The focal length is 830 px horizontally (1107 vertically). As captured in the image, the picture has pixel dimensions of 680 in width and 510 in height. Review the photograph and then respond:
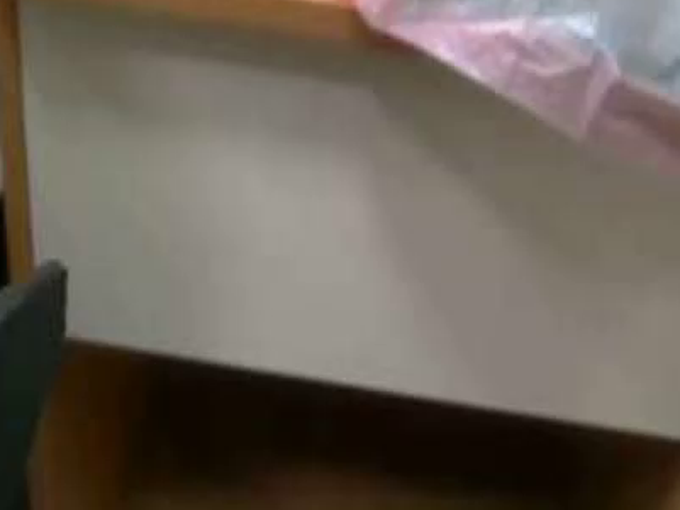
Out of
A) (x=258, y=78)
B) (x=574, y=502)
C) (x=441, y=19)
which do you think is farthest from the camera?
(x=574, y=502)

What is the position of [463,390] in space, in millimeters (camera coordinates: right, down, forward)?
(66, 54, 438)

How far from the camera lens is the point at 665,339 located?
418 mm

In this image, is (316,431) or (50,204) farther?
(316,431)

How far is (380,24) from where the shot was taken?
33.0 centimetres

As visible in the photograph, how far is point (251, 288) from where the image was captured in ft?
1.39

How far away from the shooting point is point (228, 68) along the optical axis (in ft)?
1.24

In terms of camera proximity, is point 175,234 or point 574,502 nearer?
point 175,234

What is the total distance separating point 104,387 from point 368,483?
23.2cm

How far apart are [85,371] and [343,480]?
23.9 cm

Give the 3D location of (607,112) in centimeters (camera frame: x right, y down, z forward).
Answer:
(9.9, -4.0, 30.8)

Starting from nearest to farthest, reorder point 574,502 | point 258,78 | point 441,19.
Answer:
point 441,19 → point 258,78 → point 574,502

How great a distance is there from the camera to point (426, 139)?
1.261 ft

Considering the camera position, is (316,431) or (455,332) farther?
(316,431)

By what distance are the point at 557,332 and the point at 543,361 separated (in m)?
0.01

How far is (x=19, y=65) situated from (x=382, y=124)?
0.568 ft

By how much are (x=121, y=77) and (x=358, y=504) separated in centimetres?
38.5

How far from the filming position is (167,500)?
0.66 m

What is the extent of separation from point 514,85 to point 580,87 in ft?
0.08

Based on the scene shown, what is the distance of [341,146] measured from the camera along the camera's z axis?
0.39 m

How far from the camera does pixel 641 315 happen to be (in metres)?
0.41

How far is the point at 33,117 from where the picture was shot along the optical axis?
15.73 inches

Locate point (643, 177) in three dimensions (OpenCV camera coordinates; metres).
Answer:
(0.141, -0.027, 0.385)
